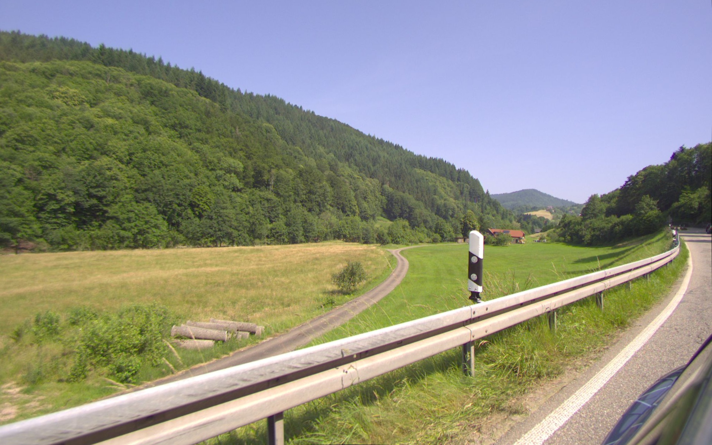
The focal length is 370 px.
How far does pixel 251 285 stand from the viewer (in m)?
52.0

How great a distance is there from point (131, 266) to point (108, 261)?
8445 millimetres

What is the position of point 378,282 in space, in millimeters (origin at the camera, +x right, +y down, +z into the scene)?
(4503, 10091, 60650)

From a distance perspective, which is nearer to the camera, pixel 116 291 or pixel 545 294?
pixel 545 294

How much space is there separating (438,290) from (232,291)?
2779 cm

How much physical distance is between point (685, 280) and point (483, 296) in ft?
106

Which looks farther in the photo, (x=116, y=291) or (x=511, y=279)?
(x=511, y=279)

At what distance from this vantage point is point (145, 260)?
7629 cm

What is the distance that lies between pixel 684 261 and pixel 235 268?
6023 centimetres

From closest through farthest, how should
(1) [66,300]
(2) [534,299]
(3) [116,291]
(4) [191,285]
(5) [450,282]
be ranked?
1. (2) [534,299]
2. (1) [66,300]
3. (3) [116,291]
4. (4) [191,285]
5. (5) [450,282]

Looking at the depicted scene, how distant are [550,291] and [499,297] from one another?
16.5 ft

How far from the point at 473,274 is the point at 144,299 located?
53905 millimetres

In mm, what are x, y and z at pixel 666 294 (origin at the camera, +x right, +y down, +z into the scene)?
(6824, 1587, 7963)

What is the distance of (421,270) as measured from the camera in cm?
7723

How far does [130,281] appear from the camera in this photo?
48.8 metres

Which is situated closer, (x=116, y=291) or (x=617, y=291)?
(x=617, y=291)

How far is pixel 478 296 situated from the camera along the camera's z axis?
41877 millimetres

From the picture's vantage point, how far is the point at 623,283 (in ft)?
23.0

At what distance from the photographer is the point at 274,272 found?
61.8m

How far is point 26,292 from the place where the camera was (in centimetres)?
3982

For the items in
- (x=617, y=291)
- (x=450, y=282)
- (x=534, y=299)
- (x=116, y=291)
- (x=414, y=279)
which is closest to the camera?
(x=617, y=291)

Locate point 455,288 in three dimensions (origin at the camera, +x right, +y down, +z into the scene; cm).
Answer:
(1442, 930, 5086)

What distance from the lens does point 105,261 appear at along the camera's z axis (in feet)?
240
